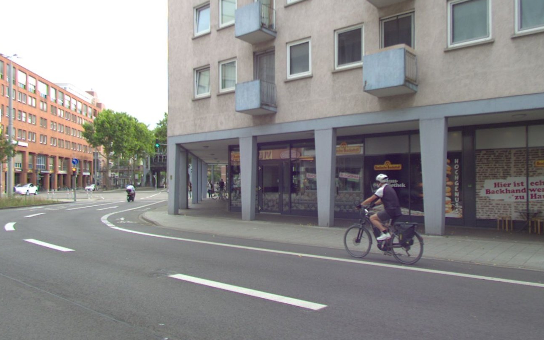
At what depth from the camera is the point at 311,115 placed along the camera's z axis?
49.6 feet

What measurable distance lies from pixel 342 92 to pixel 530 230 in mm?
7228

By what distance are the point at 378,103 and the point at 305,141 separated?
19.3 ft

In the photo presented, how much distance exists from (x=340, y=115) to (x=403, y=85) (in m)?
2.75

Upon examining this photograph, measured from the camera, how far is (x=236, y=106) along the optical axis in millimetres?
17603

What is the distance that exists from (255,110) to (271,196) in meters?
5.86

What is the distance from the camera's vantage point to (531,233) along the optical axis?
12389 millimetres

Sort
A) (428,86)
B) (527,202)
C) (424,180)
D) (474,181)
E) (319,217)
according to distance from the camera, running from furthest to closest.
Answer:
1. (319,217)
2. (424,180)
3. (474,181)
4. (527,202)
5. (428,86)

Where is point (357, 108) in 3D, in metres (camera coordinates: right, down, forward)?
(2.82, -1.97, 13.87)

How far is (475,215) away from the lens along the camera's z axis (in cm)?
1430

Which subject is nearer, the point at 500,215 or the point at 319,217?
the point at 500,215

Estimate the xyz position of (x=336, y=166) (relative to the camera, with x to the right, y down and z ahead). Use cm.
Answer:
(227, -13, 1478)

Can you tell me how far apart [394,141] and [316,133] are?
10.2 feet

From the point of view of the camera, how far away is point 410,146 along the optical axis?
1577cm

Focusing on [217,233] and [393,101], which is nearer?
[393,101]

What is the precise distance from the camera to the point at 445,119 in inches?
476

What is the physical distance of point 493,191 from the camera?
13.9m

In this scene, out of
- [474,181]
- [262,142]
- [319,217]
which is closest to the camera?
[474,181]

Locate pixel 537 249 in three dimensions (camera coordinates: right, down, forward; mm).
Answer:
(6041, 1759, 9548)

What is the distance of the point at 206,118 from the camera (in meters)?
18.9

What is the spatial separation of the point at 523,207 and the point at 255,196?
948 cm

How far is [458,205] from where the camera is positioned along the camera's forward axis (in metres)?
14.6
